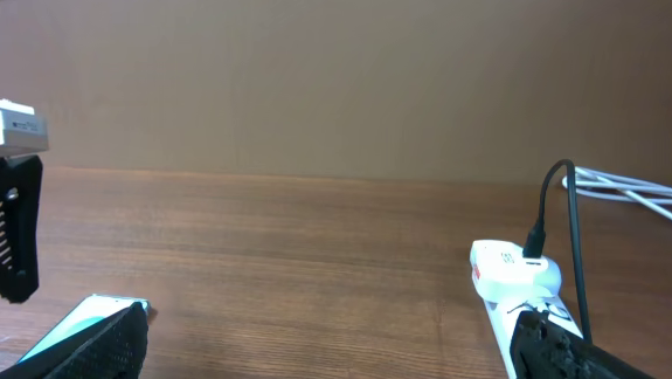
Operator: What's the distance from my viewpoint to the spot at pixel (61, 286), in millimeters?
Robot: Depth: 388mm.
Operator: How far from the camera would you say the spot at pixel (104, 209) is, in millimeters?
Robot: 536mm from the camera.
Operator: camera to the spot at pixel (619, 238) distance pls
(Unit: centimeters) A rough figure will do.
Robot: Its depth is about 48cm.
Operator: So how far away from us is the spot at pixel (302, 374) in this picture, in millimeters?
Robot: The camera is 298mm from the spot at pixel (302, 374).
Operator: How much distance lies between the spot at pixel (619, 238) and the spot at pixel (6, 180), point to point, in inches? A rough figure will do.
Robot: 24in or so.
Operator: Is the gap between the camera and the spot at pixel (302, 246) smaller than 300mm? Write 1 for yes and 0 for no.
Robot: 0
